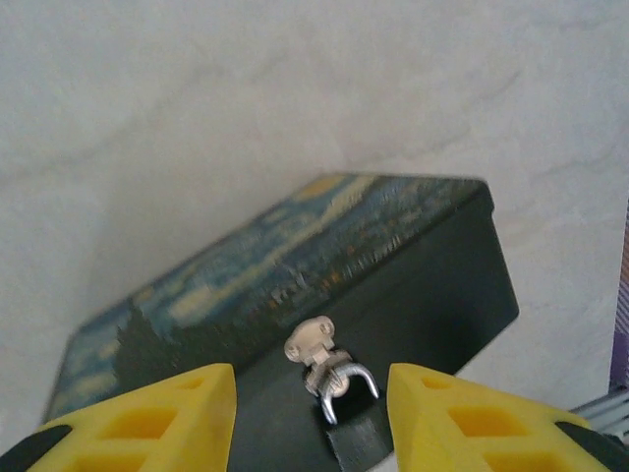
Q: How far is the hasp at (314, 345) located from point (603, 323)?
A: 0.61 m.
Q: I'd like the distance from the camera to the hasp at (314, 345).
A: 0.16 m.
Q: What is the depth separation between point (231, 399) and point (214, 168), the farther of the two?
A: 0.22 m.
Q: Point (395, 158) is it farther from camera than point (256, 391)? Write 1 for yes and 0 for no.
A: 1
Q: How far away does point (576, 175) sit from the point where this was shot?
A: 0.50 m.
Q: Any idea how far point (589, 59) is from point (256, 391)?
A: 0.57 m.
